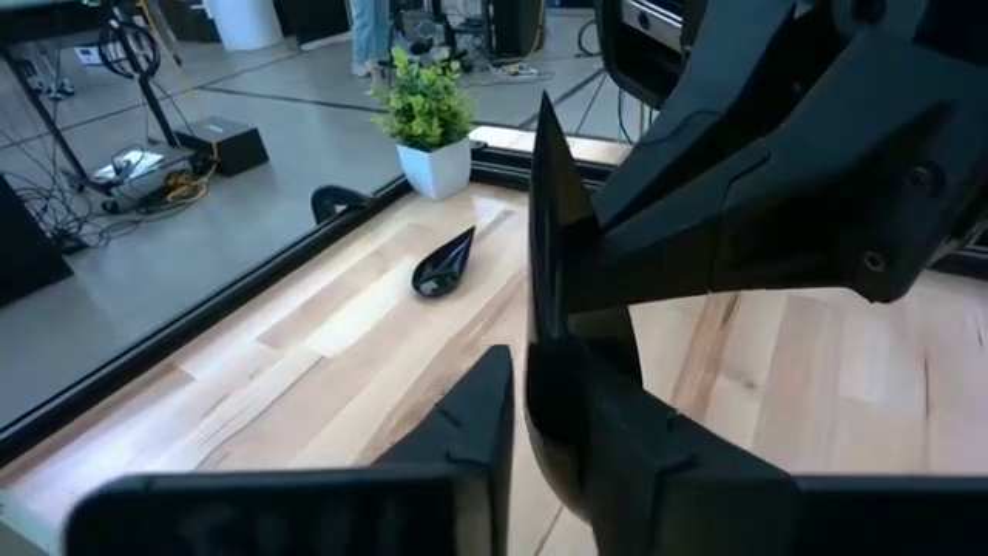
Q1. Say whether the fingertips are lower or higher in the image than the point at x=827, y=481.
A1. Higher

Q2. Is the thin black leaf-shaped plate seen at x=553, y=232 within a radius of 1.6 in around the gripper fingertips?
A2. Yes

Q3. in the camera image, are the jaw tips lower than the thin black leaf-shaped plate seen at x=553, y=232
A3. Yes

